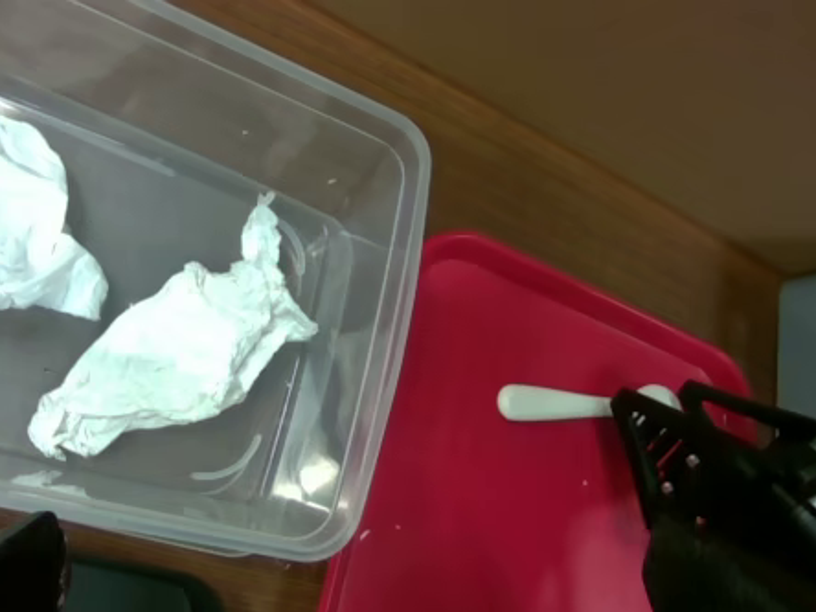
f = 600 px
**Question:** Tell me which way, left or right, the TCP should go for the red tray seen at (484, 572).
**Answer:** right

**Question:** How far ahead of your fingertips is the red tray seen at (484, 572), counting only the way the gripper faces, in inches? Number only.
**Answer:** 6.9

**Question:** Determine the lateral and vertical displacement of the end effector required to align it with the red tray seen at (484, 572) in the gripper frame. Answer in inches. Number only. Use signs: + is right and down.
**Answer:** (2.8, 7.9)

